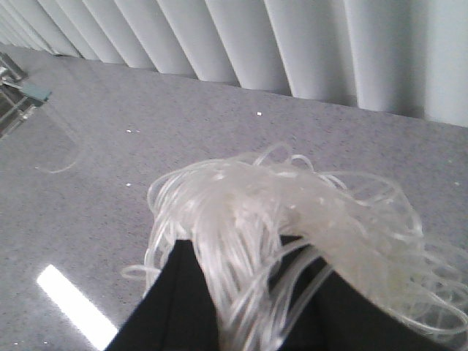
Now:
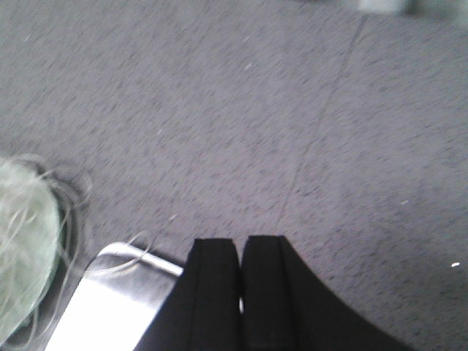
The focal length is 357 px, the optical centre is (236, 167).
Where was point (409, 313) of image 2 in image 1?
out of view
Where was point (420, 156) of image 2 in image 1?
out of view
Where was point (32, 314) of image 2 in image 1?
out of view
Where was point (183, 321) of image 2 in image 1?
on the gripper
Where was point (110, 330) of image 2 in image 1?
out of view
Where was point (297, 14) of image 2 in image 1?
out of view
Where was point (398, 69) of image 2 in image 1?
out of view
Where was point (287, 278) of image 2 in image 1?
on the gripper
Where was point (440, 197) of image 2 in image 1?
out of view
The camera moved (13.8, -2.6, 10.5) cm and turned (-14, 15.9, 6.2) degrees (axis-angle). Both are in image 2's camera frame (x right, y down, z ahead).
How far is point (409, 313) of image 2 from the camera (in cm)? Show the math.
In image 1: out of view, so can't triangulate
Depth: about 27.0 cm
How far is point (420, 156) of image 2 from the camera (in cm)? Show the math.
In image 1: out of view, so can't triangulate
Depth: about 31.3 cm
